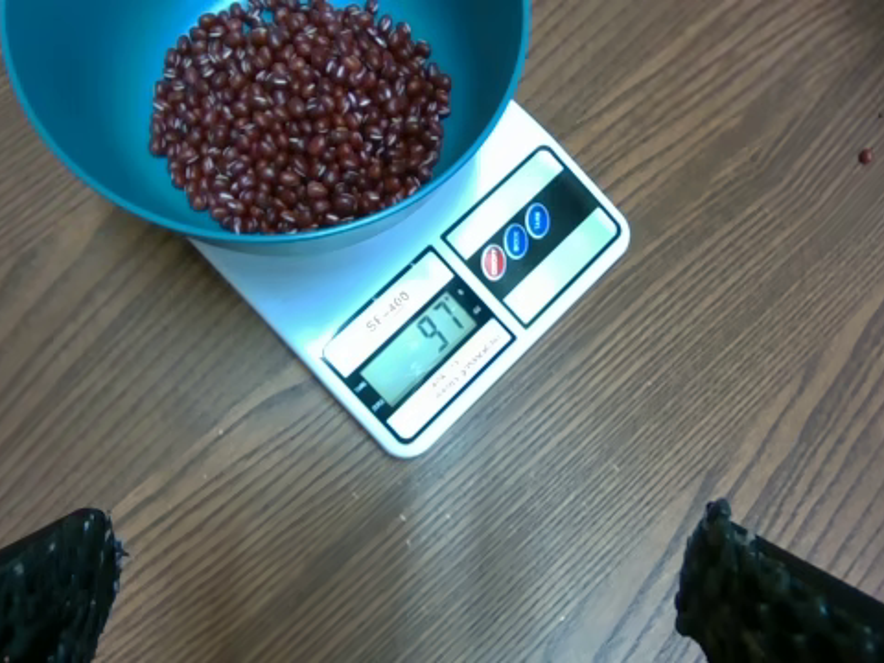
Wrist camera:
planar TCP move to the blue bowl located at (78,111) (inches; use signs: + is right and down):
[-4.4, -2.0]
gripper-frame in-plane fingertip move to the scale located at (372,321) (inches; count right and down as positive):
[-0.6, 1.4]
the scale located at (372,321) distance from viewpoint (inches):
10.0
